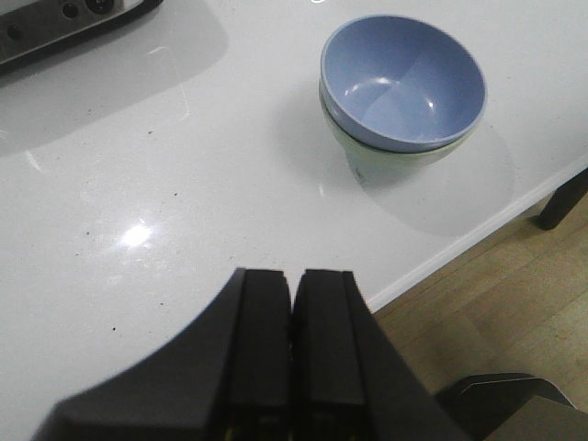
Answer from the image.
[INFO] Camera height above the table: 339 mm.
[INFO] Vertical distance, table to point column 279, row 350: 252 mm.
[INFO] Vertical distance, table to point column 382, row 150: 60 mm.
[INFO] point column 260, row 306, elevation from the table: 243 mm.
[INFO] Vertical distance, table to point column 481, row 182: 0 mm.
